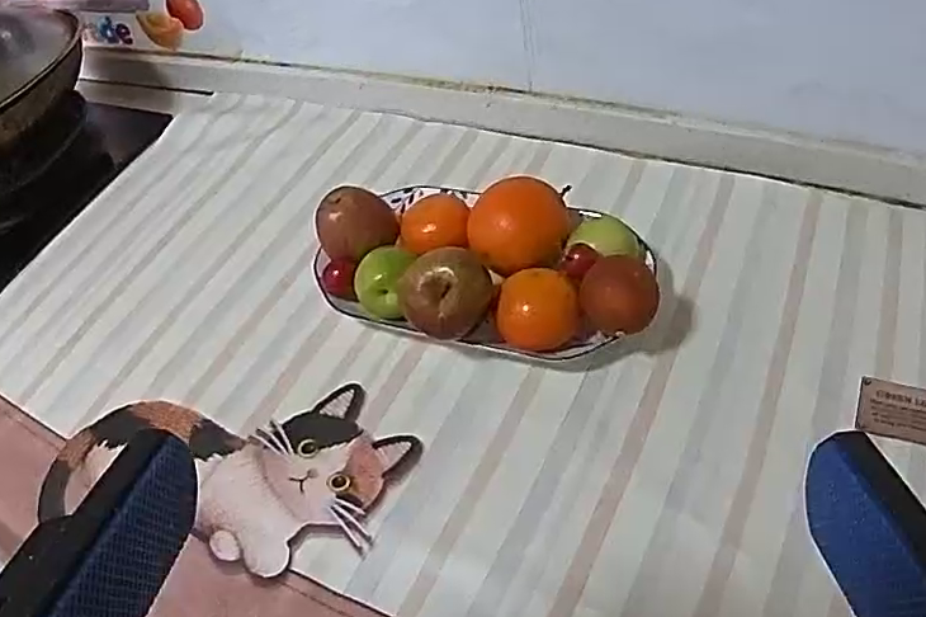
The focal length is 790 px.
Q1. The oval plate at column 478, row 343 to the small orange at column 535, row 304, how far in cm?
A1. 5.4 cm.

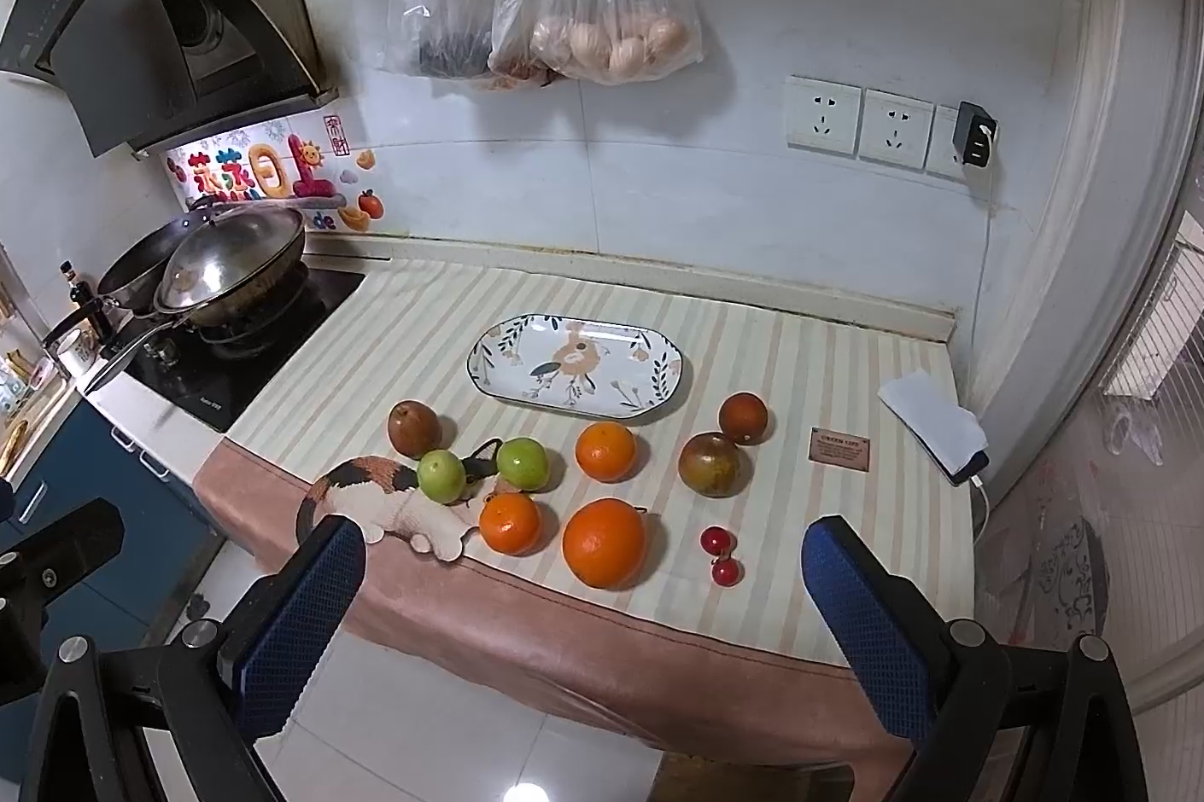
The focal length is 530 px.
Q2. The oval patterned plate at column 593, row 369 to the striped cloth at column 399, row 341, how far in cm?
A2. 31.0 cm.

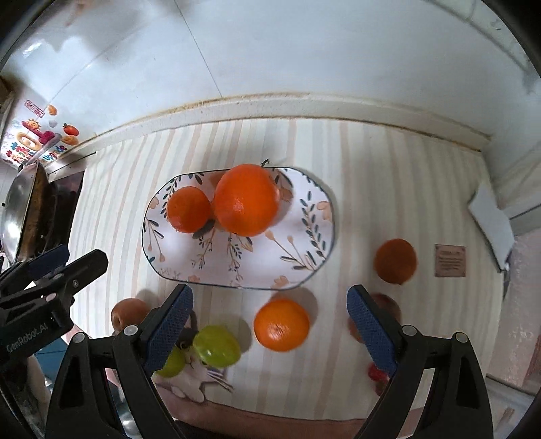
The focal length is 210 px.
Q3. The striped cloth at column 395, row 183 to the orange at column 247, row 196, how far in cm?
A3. 22.1 cm.

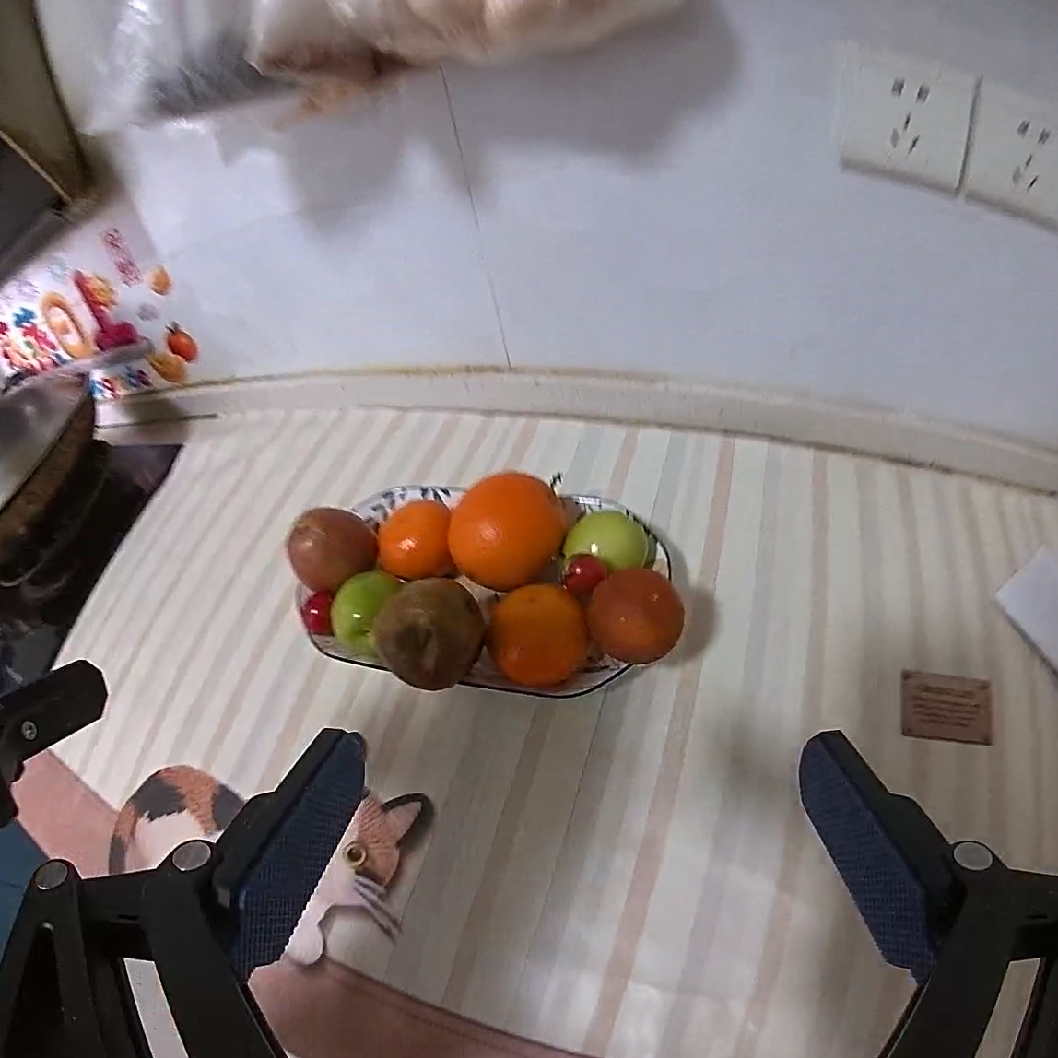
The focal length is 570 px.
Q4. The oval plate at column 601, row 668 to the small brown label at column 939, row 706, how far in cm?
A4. 23.1 cm.

